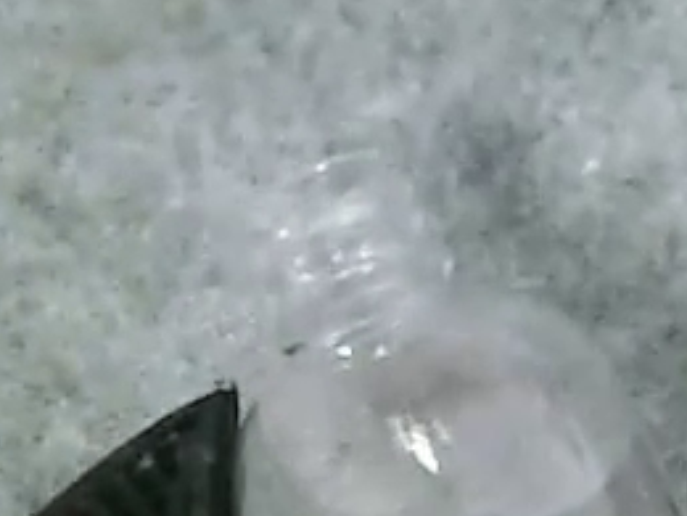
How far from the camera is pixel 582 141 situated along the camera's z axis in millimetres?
130

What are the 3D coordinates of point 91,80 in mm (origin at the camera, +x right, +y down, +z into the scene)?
(-27, -19, 128)

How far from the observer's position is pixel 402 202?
5.24 inches

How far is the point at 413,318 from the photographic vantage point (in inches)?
5.33

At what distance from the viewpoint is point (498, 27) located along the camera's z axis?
125 mm

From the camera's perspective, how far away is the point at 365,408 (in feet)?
0.431

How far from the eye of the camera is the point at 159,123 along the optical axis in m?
0.130

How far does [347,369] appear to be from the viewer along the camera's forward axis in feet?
0.438

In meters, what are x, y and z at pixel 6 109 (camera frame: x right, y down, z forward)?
(-0.036, -0.016, 0.129)

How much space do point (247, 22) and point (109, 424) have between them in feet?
0.169

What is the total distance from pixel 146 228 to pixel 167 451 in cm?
2.6

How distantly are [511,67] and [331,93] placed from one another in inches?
0.77

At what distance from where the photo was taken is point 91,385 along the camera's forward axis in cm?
14.2

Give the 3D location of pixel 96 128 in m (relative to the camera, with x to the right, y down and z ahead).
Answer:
(-0.027, -0.014, 0.130)

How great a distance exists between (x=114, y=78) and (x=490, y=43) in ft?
0.132

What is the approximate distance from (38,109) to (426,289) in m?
0.047

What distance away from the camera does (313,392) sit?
134mm

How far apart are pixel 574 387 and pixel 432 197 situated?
0.027 meters
